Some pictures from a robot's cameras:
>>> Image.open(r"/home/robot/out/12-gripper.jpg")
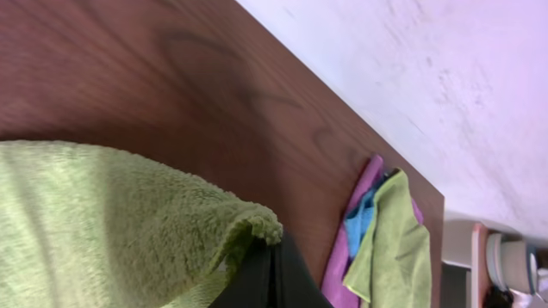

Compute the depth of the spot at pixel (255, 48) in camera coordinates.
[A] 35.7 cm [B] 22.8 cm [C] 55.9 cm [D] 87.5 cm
[A]
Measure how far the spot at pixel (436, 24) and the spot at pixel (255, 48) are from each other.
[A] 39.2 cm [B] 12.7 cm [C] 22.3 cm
[C]
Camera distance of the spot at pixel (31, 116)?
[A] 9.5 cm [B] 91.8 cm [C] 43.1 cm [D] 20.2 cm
[D]
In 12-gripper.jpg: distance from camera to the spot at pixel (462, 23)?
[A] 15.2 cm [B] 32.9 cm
[B]
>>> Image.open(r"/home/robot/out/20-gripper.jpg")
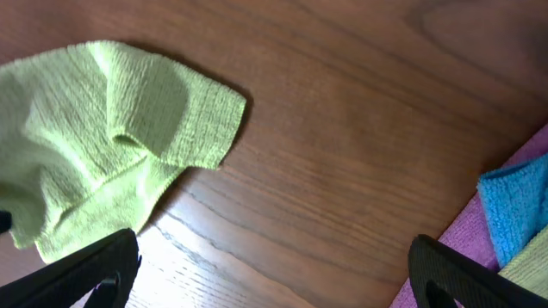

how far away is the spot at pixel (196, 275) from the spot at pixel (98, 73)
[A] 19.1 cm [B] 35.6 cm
[A]
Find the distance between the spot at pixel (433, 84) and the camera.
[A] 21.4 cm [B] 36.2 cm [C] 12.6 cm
[A]
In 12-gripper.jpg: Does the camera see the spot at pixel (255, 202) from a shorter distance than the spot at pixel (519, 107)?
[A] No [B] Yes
[B]
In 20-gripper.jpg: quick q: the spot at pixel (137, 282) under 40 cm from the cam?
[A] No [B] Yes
[B]
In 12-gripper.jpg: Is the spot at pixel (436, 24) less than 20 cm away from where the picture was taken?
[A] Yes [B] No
[B]
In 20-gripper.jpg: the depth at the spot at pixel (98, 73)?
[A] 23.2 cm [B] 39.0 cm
[A]
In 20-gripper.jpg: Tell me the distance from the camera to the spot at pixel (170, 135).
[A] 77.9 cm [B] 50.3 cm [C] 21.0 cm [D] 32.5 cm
[C]
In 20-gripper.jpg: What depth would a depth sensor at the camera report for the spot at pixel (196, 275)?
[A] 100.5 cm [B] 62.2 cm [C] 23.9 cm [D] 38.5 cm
[C]
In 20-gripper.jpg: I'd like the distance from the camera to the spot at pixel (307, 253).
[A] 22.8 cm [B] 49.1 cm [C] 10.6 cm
[A]
